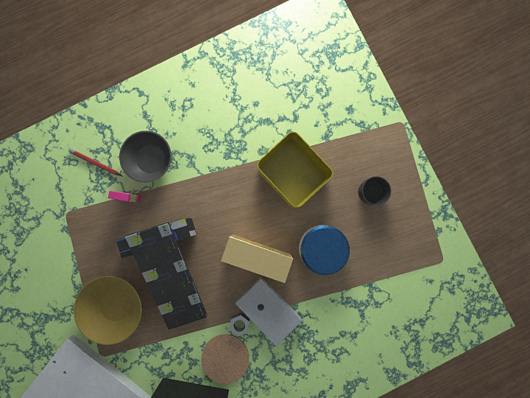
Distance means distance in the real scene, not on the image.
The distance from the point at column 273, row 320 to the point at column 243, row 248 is 14.3 cm.
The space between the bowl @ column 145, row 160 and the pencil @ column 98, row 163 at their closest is 2.6 cm.
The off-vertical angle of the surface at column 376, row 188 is 89 degrees.
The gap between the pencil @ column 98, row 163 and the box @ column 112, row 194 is 2.9 cm.
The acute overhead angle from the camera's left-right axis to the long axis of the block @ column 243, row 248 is 19 degrees.
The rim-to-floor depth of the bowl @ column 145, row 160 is 2.6 cm.
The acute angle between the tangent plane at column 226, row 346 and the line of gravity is 90 degrees.
